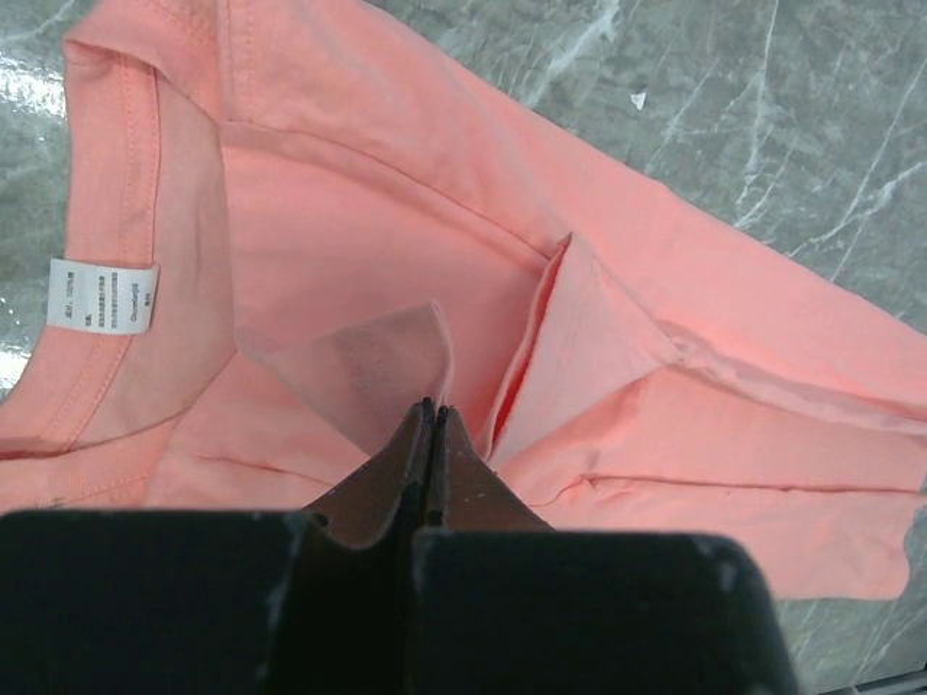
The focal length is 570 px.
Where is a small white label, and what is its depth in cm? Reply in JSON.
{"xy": [91, 297], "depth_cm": 20.4}
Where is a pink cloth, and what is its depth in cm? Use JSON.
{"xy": [374, 238], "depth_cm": 24.2}
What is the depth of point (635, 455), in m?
0.35
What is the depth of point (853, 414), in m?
0.43
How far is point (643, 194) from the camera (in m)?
0.30
